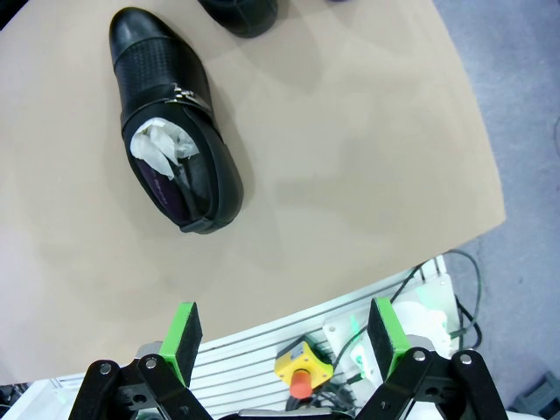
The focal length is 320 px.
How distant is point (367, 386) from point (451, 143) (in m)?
0.45

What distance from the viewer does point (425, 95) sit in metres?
0.31

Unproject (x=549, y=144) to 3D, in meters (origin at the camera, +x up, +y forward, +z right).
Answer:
(0.347, 1.098, 1.295)

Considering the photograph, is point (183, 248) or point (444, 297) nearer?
point (183, 248)

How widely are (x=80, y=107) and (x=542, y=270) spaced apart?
1935 millimetres

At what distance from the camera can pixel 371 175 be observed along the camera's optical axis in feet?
1.11

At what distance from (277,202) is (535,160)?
145.0 centimetres

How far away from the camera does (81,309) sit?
16.13 inches

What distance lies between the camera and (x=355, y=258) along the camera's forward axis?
36.4 centimetres

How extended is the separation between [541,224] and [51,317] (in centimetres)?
186.2

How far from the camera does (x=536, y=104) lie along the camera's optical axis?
106.1 centimetres

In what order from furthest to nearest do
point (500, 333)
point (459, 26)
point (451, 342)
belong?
point (500, 333) → point (459, 26) → point (451, 342)

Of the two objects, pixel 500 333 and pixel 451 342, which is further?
pixel 500 333

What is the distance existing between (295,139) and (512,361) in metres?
2.00

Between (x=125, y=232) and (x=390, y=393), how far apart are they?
1.230ft

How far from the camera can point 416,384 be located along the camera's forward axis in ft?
0.25

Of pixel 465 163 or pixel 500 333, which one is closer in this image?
pixel 465 163

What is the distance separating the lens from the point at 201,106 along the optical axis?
0.872ft

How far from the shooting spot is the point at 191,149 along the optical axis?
0.29m

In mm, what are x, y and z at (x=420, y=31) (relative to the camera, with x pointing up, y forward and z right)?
(210, 291, 158)

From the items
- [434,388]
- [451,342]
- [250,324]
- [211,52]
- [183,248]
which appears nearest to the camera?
[434,388]

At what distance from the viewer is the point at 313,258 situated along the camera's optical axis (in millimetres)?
367

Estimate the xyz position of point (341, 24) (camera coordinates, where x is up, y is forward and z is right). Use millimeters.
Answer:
(208, 296, 66)
